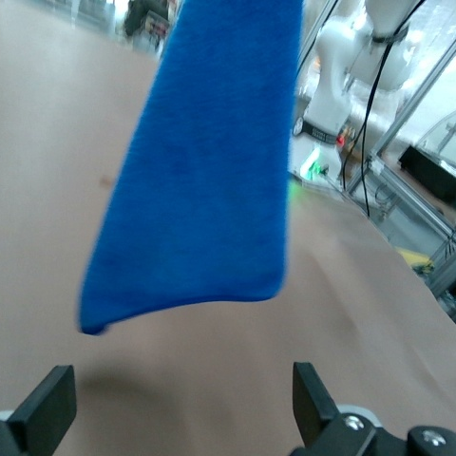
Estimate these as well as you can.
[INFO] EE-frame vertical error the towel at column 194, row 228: 57 mm up
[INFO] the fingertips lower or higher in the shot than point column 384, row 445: higher
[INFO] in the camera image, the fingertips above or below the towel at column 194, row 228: below
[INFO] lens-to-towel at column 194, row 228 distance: 252 mm
